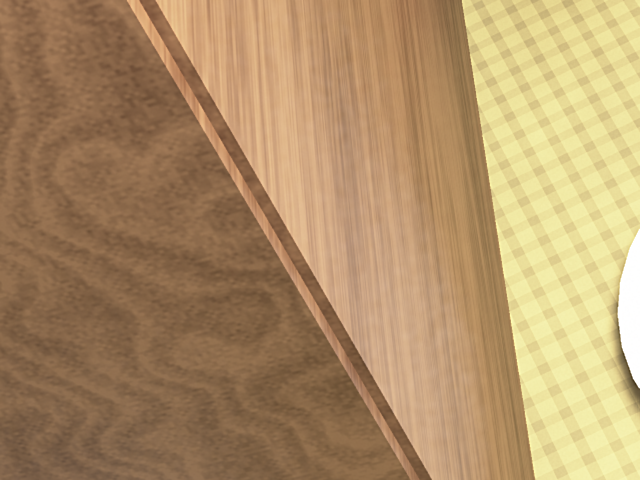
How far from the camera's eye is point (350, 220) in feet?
2.053

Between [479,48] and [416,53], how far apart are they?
16.5 cm

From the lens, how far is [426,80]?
0.842 m

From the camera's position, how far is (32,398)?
58.5 centimetres

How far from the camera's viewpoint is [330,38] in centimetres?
67.0

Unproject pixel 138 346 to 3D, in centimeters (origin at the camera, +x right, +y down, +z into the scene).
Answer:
(-4.9, 2.9, 56.9)

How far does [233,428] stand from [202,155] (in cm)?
11.8

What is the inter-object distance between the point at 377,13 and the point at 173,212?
0.261 meters

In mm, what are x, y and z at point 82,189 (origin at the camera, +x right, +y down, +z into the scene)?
(-58, -12, 518)

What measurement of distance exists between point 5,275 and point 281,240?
0.236 feet

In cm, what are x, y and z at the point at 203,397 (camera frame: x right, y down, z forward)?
(-3.3, 4.4, 58.9)

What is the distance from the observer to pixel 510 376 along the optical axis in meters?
0.852

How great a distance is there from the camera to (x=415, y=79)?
815mm

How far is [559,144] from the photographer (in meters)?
0.943

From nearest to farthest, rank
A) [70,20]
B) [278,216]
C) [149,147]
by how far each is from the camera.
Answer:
[70,20], [149,147], [278,216]

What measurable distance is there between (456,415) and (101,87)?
0.259 m

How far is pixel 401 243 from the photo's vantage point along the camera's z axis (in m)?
0.696

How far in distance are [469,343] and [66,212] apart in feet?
0.923

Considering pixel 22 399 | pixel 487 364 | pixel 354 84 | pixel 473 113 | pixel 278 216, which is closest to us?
pixel 278 216

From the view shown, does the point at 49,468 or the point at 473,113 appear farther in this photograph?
the point at 473,113

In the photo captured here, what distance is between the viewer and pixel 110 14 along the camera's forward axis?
0.473 meters

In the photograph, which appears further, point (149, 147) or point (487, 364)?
point (487, 364)

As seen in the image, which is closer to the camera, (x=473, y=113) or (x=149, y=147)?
(x=149, y=147)
